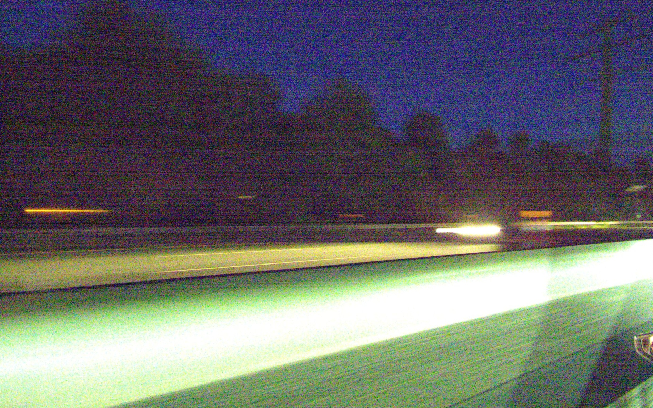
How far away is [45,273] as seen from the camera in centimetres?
791

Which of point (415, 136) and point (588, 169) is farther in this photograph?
point (588, 169)

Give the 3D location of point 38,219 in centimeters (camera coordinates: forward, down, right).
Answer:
(1823, 67, -1580)

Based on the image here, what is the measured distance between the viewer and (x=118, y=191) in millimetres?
20270

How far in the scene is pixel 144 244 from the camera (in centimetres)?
1478

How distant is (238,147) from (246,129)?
333 cm

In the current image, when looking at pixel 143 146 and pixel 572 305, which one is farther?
pixel 143 146

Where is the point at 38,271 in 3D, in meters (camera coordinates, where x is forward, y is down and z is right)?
(8.07, 1.51, -7.01)

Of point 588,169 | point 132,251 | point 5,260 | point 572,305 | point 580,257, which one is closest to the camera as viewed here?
point 572,305

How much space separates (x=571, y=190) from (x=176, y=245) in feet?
199

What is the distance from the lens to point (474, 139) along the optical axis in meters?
54.6

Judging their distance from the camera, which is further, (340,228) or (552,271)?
(340,228)

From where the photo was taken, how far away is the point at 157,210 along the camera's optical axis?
65.5 ft

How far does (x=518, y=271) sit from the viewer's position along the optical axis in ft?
18.1

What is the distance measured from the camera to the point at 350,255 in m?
11.2

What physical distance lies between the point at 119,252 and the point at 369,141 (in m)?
21.2

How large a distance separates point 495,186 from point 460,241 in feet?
99.3

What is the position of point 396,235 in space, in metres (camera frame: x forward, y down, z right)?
(22.95, 1.94, 4.63)

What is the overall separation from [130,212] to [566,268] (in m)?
21.0

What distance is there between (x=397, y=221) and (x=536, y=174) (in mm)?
31599

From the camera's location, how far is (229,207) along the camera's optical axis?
22.1 meters

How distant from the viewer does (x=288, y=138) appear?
2963 centimetres

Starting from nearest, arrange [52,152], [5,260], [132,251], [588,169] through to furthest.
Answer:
[5,260] → [132,251] → [52,152] → [588,169]
